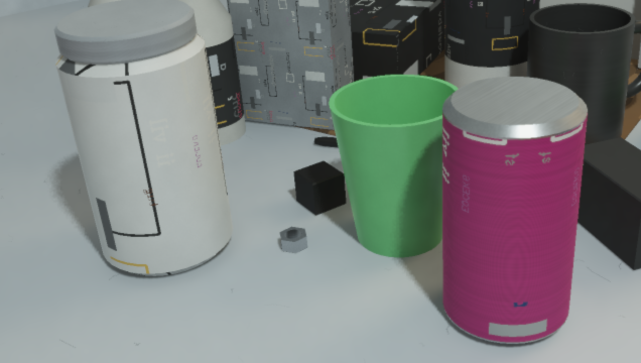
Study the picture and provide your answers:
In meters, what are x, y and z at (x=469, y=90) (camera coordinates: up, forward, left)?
(0.044, 0.372, -0.072)

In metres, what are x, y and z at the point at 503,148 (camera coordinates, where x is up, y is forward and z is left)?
(0.014, 0.336, -0.080)

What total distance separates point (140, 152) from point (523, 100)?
204 mm

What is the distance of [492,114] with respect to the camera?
346 millimetres

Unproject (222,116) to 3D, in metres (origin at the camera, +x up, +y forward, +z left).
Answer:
(0.051, 0.614, 0.078)

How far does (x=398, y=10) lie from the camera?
2.329ft

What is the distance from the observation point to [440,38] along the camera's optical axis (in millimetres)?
761

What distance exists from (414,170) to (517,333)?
104mm

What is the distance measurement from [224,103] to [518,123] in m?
0.321

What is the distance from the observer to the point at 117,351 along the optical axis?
41.2 cm

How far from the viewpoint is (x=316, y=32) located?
0.592 meters

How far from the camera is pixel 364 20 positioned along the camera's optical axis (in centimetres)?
69.0

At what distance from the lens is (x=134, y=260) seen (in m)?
0.459

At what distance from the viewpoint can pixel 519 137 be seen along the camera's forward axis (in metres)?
0.332

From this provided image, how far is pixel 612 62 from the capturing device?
1.760 feet
